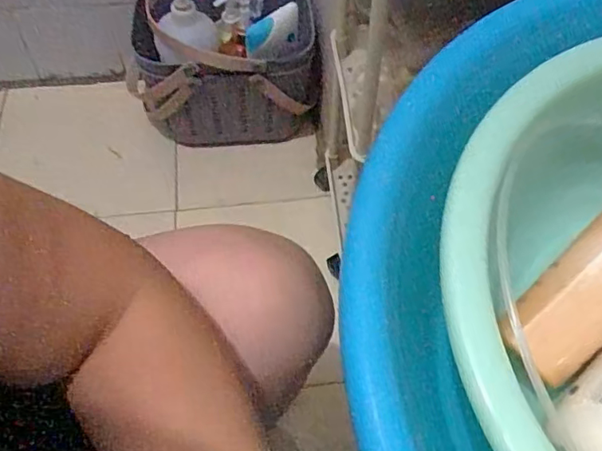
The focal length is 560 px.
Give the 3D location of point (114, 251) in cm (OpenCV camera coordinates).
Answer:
(-10.3, 1.4, 31.2)

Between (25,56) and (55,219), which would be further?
(25,56)

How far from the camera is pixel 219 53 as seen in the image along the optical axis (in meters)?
0.774

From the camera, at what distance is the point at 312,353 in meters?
0.389

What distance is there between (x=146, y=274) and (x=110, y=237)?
29 mm

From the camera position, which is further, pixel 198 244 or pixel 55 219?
pixel 198 244

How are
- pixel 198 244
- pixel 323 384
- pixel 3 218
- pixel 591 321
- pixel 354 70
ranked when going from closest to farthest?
pixel 3 218
pixel 591 321
pixel 198 244
pixel 354 70
pixel 323 384

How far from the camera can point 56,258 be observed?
0.294 m

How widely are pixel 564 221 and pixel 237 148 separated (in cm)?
64.4

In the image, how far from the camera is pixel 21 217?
0.282 meters

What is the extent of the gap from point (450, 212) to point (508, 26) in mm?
130

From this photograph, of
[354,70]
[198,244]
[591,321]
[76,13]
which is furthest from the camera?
[76,13]

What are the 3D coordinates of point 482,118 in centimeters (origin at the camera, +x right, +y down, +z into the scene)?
(10.9, -6.4, 32.8)

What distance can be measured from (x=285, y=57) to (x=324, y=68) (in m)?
0.072

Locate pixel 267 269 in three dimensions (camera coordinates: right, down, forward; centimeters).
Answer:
(-2.2, 2.9, 37.2)

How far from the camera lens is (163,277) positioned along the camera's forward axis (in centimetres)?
32.8

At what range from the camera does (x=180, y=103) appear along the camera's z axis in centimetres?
88.7

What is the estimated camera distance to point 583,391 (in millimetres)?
313

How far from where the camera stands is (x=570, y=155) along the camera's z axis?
0.381m

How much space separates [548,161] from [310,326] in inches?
7.72

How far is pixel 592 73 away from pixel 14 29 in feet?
2.898

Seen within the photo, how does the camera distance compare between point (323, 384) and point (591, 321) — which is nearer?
point (591, 321)

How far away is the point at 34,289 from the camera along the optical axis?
0.945 ft
